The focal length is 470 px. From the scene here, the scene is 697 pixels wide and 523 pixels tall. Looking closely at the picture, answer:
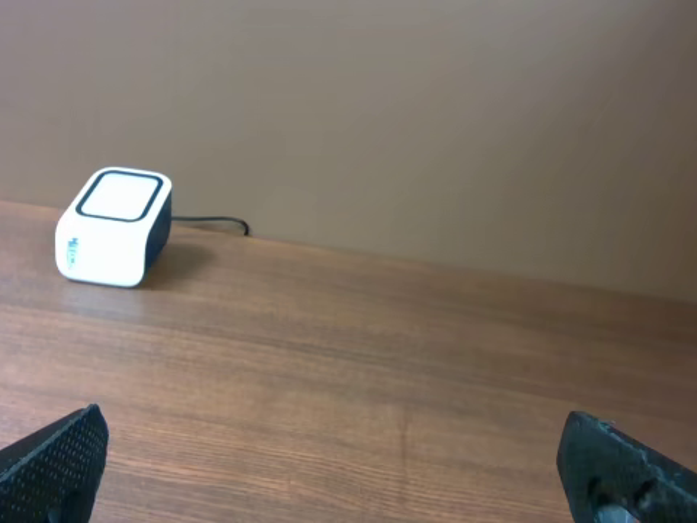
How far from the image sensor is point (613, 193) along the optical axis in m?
0.608

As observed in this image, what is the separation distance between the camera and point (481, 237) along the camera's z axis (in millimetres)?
635

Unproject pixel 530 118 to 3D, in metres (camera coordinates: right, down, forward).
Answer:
(0.218, -0.172, 0.570)

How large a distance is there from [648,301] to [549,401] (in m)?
0.338

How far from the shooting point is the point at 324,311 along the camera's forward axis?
1.619 feet

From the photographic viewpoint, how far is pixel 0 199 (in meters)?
0.613

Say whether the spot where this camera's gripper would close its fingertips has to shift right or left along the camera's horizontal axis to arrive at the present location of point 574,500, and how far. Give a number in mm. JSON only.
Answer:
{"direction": "right", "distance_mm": 46}

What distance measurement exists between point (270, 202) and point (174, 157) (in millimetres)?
134

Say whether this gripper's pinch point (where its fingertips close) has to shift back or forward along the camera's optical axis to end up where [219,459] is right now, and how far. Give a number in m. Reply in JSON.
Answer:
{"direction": "forward", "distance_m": 0.210}

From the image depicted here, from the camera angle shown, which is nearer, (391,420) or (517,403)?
(391,420)

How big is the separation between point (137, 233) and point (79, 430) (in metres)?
0.409

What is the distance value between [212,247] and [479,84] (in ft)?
1.238

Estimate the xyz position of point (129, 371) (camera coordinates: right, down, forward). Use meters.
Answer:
(-0.172, 0.086, 0.365)

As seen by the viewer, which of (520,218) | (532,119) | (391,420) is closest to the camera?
(391,420)

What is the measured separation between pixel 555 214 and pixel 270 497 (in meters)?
0.504

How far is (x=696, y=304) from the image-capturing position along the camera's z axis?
2.204ft

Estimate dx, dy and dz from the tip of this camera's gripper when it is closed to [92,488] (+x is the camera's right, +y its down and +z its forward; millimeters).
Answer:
(-46, 10, -6)

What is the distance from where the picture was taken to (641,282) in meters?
0.661

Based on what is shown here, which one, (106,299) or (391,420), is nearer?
(391,420)

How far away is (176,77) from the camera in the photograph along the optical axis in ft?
1.809

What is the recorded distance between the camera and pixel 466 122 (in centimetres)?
57.2

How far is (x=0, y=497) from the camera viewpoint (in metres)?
0.065

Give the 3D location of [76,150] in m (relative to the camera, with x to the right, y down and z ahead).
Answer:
(-0.349, -0.143, 0.589)

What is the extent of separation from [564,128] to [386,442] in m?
0.439

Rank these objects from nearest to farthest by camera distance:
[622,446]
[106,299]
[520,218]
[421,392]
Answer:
1. [622,446]
2. [421,392]
3. [106,299]
4. [520,218]

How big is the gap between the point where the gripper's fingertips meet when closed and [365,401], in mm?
295

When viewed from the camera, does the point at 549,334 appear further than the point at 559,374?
Yes
